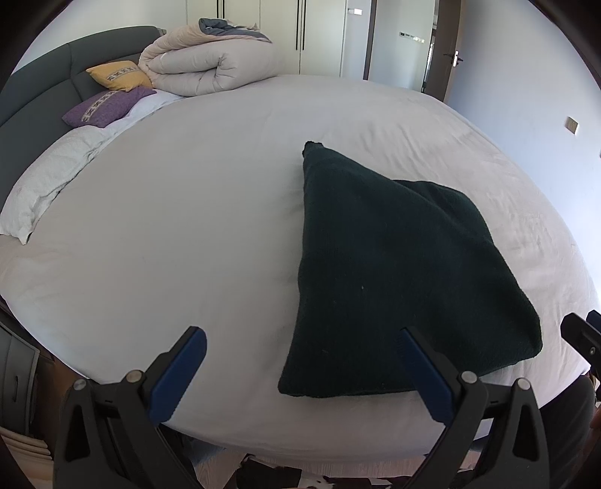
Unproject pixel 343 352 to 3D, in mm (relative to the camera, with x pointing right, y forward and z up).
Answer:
(31, 155, -67)

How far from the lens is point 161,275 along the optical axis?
0.734 ft

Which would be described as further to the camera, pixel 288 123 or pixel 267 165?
pixel 288 123

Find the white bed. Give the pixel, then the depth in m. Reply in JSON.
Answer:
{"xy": [188, 233], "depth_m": 0.260}

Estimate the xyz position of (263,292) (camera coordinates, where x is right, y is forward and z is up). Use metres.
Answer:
(-0.035, 0.217, -0.032)

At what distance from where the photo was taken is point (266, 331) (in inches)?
7.66

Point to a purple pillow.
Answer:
(107, 107)

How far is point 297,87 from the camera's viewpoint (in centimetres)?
78.9

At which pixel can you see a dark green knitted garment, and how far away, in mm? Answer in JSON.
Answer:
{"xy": [398, 278], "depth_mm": 190}

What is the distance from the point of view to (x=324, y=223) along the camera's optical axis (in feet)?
0.726

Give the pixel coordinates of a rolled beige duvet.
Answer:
[210, 64]

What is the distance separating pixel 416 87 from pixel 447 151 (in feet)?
12.462

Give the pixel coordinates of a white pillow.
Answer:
(49, 184)

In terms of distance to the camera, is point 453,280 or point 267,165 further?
point 267,165

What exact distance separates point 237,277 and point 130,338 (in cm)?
13.6

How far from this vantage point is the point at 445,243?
0.215 m

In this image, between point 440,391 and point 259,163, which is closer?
point 440,391

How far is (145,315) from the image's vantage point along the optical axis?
0.194 meters

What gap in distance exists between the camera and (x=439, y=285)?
18.6 centimetres

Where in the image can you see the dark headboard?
(34, 98)

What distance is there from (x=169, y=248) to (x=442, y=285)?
0.300 metres

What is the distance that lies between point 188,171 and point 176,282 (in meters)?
0.227

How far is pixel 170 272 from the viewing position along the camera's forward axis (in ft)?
0.742
